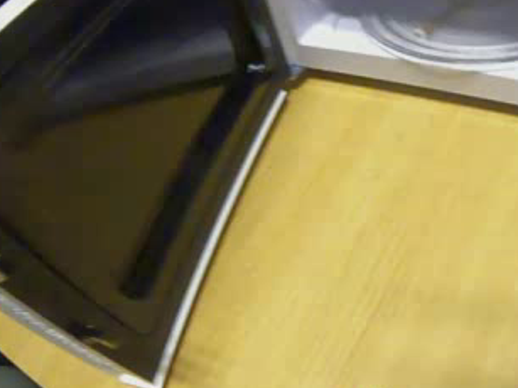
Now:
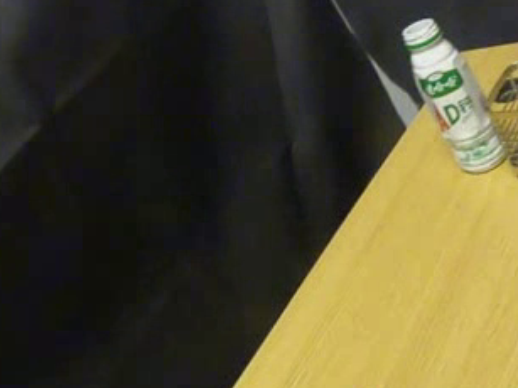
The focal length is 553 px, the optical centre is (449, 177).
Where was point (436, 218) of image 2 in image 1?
hidden
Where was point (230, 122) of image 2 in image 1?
out of view
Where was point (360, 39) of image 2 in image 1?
out of view
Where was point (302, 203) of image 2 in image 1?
hidden
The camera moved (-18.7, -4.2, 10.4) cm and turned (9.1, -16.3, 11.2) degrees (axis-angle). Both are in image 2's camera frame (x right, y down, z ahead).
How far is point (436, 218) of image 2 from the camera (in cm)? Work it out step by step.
In image 1: hidden, so can't triangulate
Depth ≈ 58.0 cm
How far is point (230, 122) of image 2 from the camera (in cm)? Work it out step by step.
In image 1: out of view, so can't triangulate
Depth ≈ 87.3 cm
